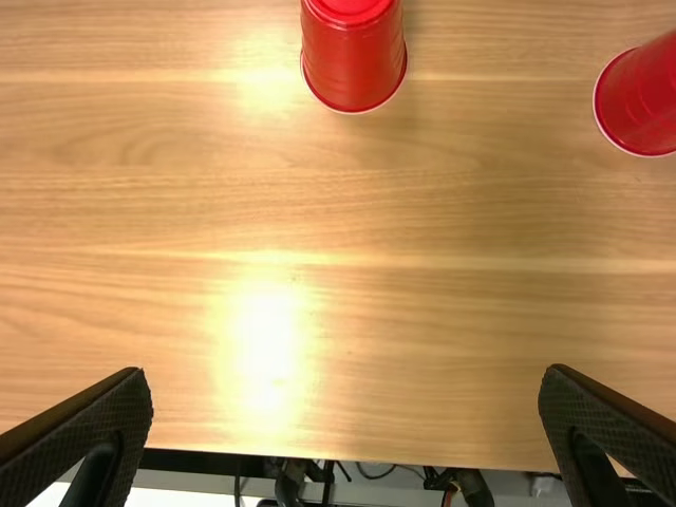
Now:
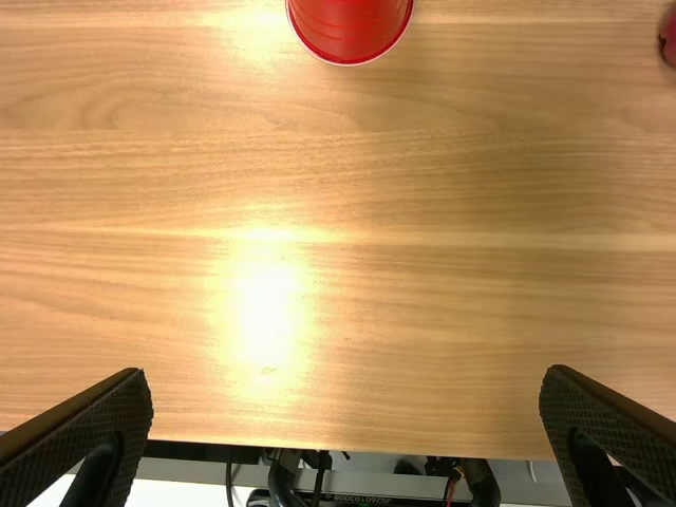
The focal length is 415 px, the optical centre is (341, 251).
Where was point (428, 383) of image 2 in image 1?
[424, 395]
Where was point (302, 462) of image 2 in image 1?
[306, 476]
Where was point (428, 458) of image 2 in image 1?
[426, 475]
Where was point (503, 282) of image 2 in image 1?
[490, 301]
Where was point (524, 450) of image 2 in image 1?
[516, 461]
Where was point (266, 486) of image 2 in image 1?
[273, 496]
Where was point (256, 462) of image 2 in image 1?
[262, 475]
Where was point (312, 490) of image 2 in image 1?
[319, 501]
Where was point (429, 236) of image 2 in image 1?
[423, 259]
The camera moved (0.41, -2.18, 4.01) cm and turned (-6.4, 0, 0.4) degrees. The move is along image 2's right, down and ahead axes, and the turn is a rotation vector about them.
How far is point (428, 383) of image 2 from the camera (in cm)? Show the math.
In image 1: (424, 395)
Lens distortion: small
With the camera's turn undone = (424, 395) rotated by (6.4, 0, -0.4) degrees = (422, 344)
Disparity in y = 344 - 383 = -39 px
Pixels from centre = 344 - 251 = 93 px
Depth = (focal length * move down - pixels from centre * move ahead) / disparity = (415 * (-2.18) - 93 * 4.01) / (-39) = (-904.7 - 372.93) / (-39) = -1277.63 / (-39) = 32.8 cm
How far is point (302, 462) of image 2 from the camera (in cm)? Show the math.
In image 1: (306, 476)
Lens distortion: small
With the camera's turn undone = (306, 476) rotated by (6.4, 0, -0.4) degrees = (309, 419)
Disparity in y = 419 - 462 = -43 px
Pixels from centre = 419 - 251 = 168 px
Depth = (focal length * move down - pixels from centre * move ahead) / disparity = (415 * (-2.18) - 168 * 4.01) / (-43) = (-904.7 - 673.68) / (-43) = -1578.38 / (-43) = 36.7 cm
